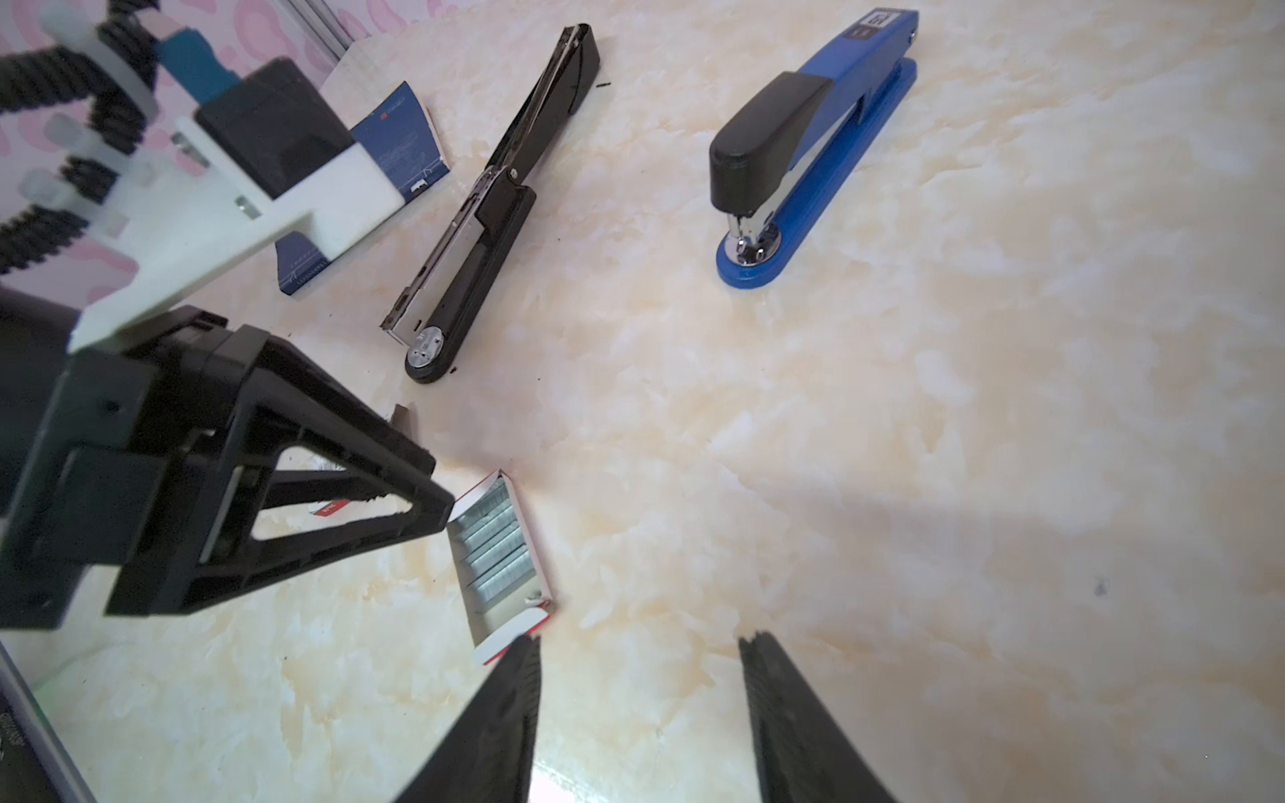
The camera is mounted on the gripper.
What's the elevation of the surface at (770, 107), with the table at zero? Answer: 6.3 cm.
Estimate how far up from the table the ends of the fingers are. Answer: 9.7 cm.
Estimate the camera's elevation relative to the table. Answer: 19.7 cm.
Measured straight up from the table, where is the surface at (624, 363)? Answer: 0.0 cm.
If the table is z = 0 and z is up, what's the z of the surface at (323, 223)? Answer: 13.4 cm.
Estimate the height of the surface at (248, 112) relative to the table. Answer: 16.0 cm.
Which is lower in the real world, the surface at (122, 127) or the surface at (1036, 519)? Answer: The surface at (1036, 519).
